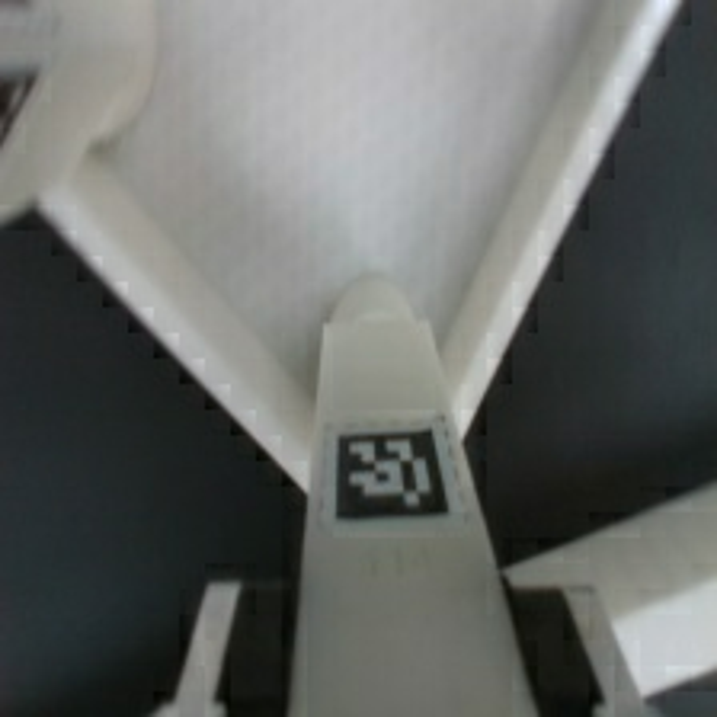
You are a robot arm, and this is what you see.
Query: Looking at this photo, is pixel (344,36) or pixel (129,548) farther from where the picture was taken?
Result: Pixel (129,548).
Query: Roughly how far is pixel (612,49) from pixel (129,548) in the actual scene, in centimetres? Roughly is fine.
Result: Approximately 19 centimetres.
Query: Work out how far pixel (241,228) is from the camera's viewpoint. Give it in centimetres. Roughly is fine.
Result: Approximately 17 centimetres.
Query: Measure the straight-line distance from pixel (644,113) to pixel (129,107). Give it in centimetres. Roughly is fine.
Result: Approximately 17 centimetres.
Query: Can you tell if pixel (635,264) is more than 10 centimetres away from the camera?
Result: Yes.
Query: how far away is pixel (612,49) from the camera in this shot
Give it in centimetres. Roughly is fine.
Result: Approximately 16 centimetres.
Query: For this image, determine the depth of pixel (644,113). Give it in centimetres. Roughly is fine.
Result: Approximately 17 centimetres.
